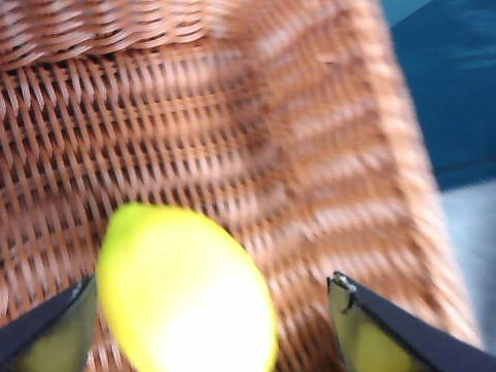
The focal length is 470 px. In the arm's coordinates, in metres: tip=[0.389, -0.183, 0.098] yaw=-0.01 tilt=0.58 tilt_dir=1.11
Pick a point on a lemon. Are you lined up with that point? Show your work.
Lemon: at (187, 309)
Going straight down, the gripper lands at: (194, 286)
Gap right in the picture ~ -0.003 m
Gap up in the picture ~ -0.007 m
Picture right, in the arm's axes = (cos(yaw), sin(yaw)) = (cos(-0.01), sin(-0.01)) = (1.000, -0.010)
Picture up, in the arm's axes = (-sin(yaw), cos(yaw)) = (0.010, 1.000)
Move = gap right * picture right + gap up * picture up = -0.003 * (1.000, -0.010) + (-0.007) * (0.010, 1.000) = (-0.003, -0.007) m
New position = tip + move = (0.389, -0.183) + (-0.003, -0.007) = (0.386, -0.190) m
Distance to move = sqrt((-0.003)**2 + (-0.007)**2) = 0.008 m
Lined up (within 0.02 m)? 0.008 < 0.02, so yes
